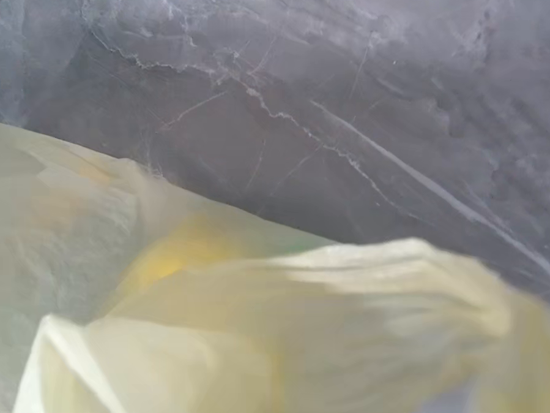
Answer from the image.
Looking through the camera, pixel x=537, y=268 is about 220 mm away.
Pixel x=117, y=116 sits 326 mm from the camera.
Measured from the camera, pixel x=146, y=103 is 321 mm away.
